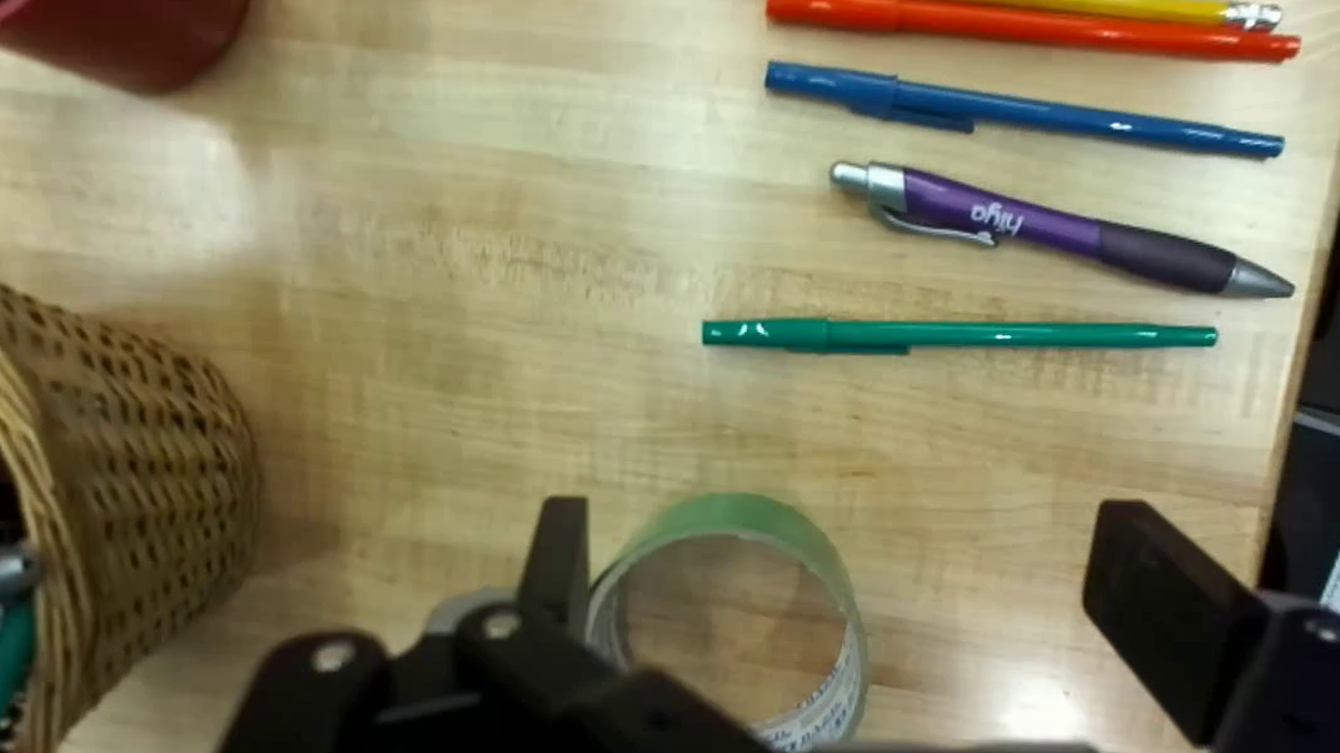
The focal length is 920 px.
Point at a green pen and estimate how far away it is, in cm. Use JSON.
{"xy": [960, 338], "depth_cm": 28.3}
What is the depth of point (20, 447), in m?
0.201
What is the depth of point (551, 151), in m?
0.299
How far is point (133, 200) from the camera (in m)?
0.319
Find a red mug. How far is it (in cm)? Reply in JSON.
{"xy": [140, 33], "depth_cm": 26.8}
